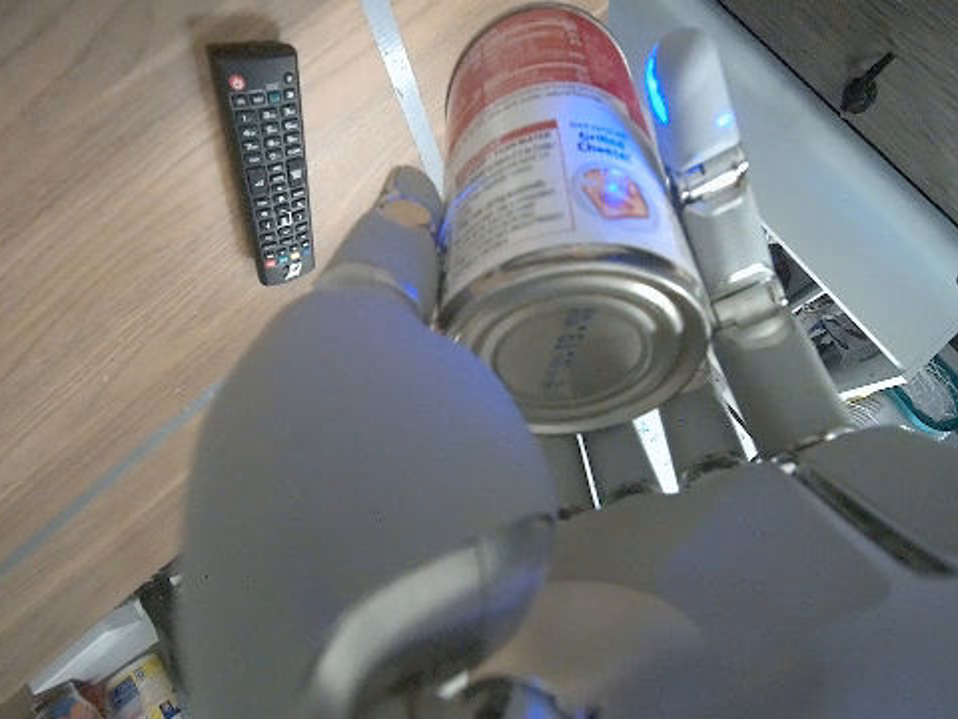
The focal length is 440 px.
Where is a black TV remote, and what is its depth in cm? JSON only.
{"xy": [254, 66], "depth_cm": 24.8}
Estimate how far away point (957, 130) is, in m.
1.16
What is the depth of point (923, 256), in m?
1.37
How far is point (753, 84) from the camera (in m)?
1.54
